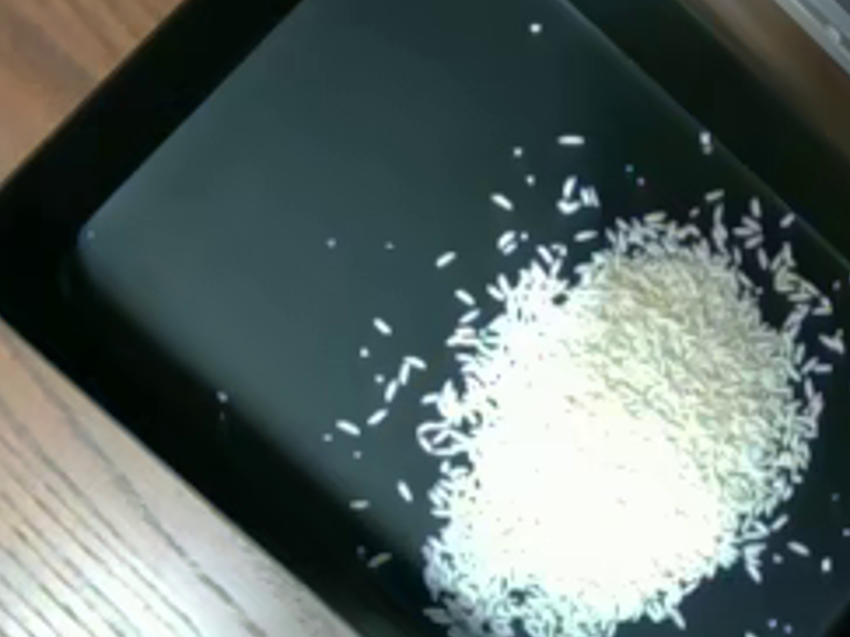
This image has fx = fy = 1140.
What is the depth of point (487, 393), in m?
0.344
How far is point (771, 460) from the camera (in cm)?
35.2
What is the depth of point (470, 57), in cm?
34.9
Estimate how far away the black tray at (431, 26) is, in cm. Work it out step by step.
Physical size ≈ 20.2 cm
Opposite edges: (319, 593), (764, 89)
Size in pixels = √((764 - 319)² + (593 - 89)²) = 672 px
Depth = focal length · physical size / size in pixels = 1140 · 20.2 / 672 = 34.3 cm
